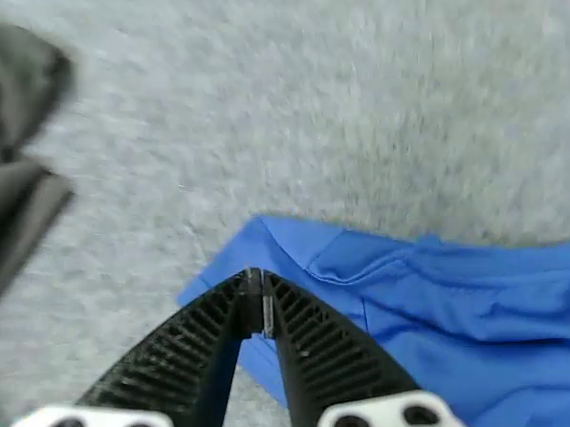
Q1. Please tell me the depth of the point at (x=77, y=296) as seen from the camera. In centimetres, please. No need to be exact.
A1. The point at (x=77, y=296) sits about 24 centimetres away.

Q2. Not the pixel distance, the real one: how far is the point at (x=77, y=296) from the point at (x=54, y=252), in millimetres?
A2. roughly 27 millimetres

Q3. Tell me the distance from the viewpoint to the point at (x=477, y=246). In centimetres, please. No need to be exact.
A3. About 25 centimetres.

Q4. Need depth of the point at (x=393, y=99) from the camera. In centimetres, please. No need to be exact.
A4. Estimated at 26 centimetres.

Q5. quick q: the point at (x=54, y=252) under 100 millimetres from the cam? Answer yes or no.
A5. no

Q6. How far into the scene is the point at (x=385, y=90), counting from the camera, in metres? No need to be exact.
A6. I'd estimate 0.26 metres.

